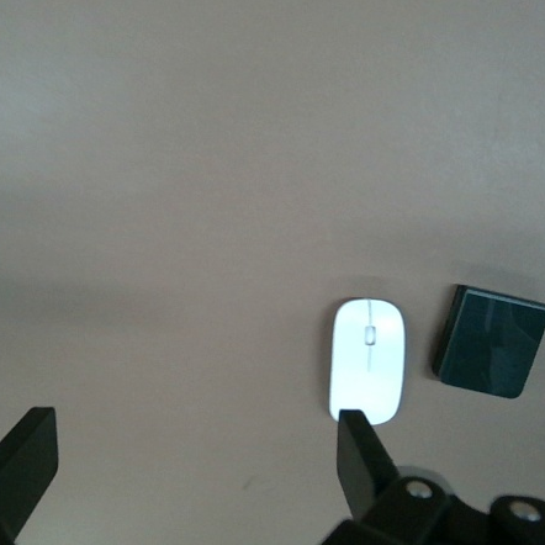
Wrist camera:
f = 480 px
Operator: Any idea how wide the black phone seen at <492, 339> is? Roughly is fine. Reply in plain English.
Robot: To fit around the black phone seen at <492, 339>, the fingers should spread 0.08m.
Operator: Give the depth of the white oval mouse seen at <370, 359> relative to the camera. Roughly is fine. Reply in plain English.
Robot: The white oval mouse seen at <370, 359> appears at a camera distance of 0.38m.
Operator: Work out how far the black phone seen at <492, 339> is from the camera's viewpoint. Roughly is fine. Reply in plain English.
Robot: Seen from the camera, the black phone seen at <492, 339> lies at a depth of 0.39m.
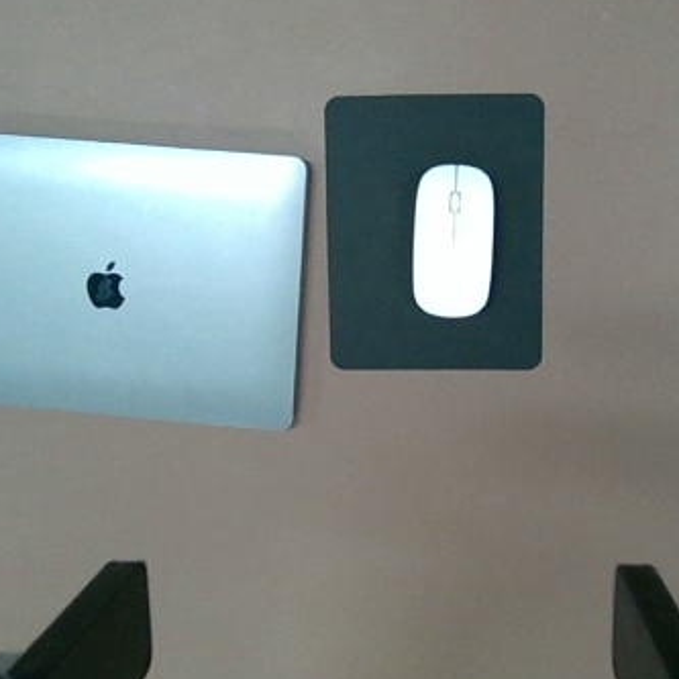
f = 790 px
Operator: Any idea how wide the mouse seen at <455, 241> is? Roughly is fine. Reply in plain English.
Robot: To fit around the mouse seen at <455, 241>, the fingers should spread 0.06m.
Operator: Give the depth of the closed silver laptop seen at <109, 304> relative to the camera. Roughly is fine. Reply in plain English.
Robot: The closed silver laptop seen at <109, 304> appears at a camera distance of 0.61m.
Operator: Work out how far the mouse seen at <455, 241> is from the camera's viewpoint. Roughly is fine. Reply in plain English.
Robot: Seen from the camera, the mouse seen at <455, 241> lies at a depth of 0.59m.
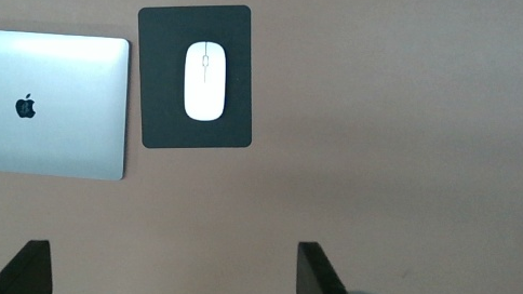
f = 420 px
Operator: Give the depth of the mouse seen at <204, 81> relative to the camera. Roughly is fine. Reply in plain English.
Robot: The mouse seen at <204, 81> appears at a camera distance of 0.61m.
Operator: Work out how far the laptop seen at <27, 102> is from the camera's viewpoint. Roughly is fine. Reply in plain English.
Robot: Seen from the camera, the laptop seen at <27, 102> lies at a depth of 0.62m.
